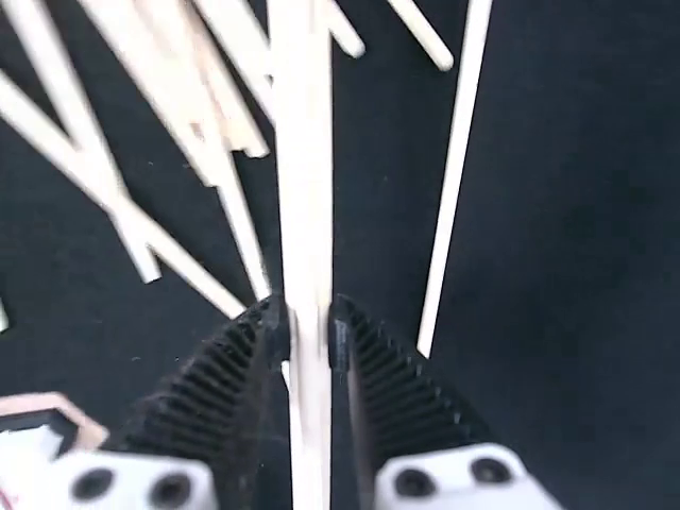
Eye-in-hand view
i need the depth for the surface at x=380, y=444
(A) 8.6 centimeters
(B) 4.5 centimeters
(A) 8.6 centimeters
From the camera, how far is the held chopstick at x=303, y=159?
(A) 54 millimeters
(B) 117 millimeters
(B) 117 millimeters
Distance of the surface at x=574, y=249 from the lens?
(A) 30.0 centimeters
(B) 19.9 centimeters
(B) 19.9 centimeters
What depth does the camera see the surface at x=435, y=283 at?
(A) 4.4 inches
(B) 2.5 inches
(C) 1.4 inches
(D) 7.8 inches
(D) 7.8 inches
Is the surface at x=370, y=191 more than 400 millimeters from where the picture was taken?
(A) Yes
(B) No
(B) No
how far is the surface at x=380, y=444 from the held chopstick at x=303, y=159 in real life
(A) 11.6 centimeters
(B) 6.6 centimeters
(B) 6.6 centimeters
